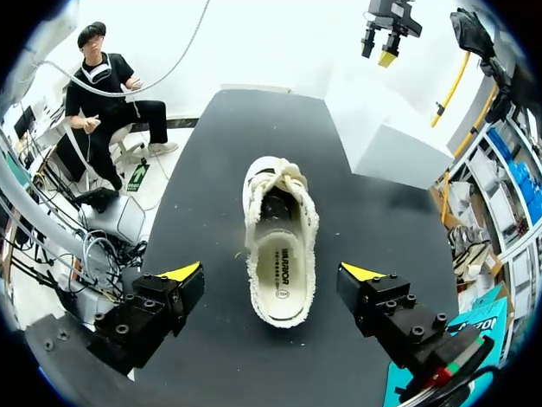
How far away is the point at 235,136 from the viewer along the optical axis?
0.404 metres

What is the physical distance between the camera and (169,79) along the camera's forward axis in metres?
1.191

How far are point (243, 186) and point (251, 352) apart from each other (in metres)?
0.270

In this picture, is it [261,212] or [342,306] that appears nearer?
[261,212]

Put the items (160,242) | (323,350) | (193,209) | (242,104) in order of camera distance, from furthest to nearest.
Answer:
(242,104), (193,209), (160,242), (323,350)

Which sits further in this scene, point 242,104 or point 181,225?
point 242,104

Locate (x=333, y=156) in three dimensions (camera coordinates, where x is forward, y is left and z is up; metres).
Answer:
(0.404, -0.147, 0.111)

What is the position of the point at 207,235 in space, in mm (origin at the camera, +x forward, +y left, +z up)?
(267, 97, -50)

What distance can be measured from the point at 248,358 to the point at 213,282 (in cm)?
12.0

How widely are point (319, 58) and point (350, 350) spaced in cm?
164.6

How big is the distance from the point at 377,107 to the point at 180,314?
401 mm

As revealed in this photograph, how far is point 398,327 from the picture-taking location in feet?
0.131

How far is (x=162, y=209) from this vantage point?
0.922 ft

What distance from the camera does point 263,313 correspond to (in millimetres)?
178

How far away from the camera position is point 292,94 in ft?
1.897

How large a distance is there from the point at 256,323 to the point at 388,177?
41.5cm

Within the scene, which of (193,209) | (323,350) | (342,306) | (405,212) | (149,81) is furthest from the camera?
(149,81)

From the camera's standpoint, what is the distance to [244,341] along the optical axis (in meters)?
0.189

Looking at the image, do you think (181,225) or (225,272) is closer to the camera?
(225,272)

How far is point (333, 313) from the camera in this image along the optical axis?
21.9cm

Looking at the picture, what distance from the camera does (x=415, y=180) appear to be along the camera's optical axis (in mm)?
372

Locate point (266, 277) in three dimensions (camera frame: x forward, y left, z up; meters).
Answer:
(0.217, 0.006, -0.093)

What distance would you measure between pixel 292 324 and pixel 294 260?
8.3cm
